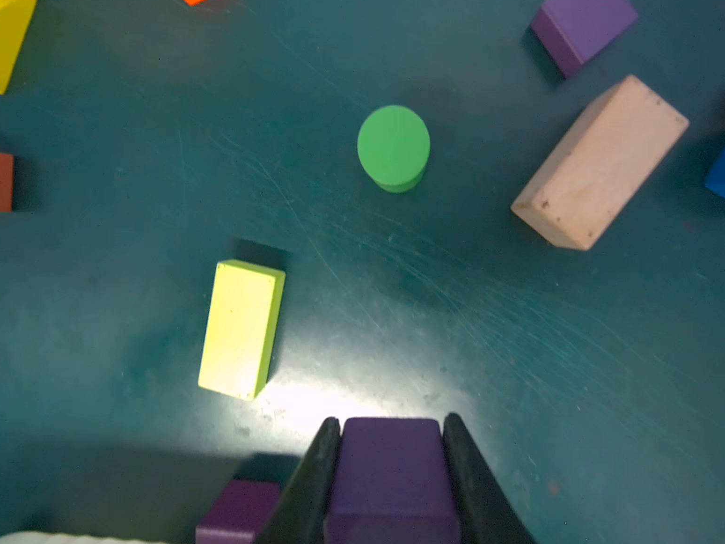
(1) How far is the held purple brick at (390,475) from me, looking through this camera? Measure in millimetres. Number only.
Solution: 74
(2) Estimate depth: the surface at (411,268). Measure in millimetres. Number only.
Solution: 158
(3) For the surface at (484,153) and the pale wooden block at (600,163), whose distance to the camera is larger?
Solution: surface at (484,153)
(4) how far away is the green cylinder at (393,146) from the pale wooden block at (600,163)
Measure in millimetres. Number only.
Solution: 81
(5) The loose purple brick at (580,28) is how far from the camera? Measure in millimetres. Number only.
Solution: 125
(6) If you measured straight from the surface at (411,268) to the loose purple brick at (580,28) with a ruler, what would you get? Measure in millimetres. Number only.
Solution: 122
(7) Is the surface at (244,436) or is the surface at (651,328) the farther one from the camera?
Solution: surface at (244,436)
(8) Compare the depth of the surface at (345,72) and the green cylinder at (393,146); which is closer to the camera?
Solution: green cylinder at (393,146)
